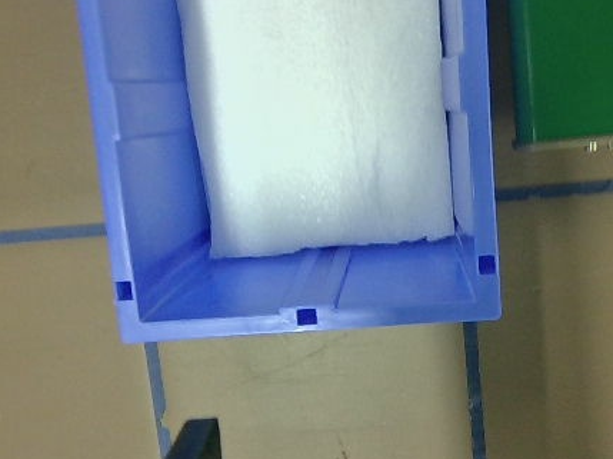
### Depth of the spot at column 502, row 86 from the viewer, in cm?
43.7

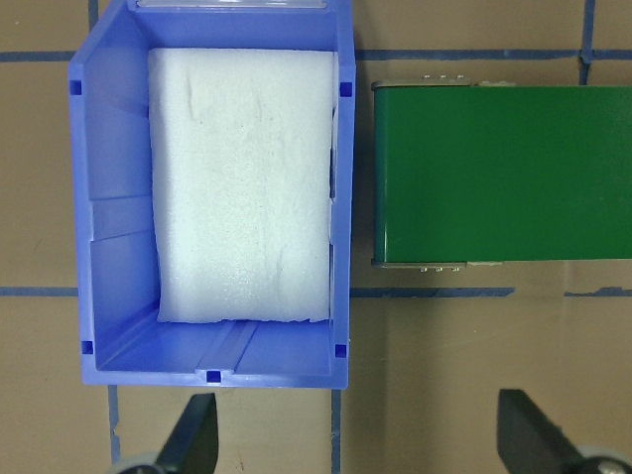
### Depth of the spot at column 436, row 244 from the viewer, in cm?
39.4

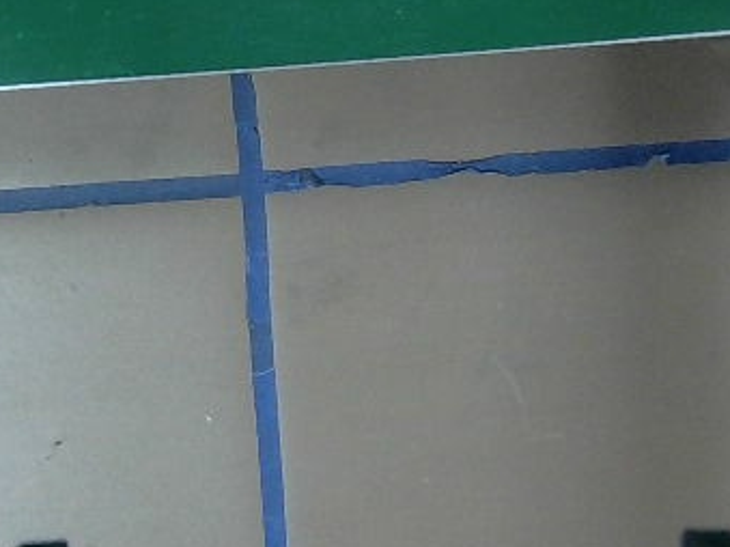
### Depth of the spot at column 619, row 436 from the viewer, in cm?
46.8

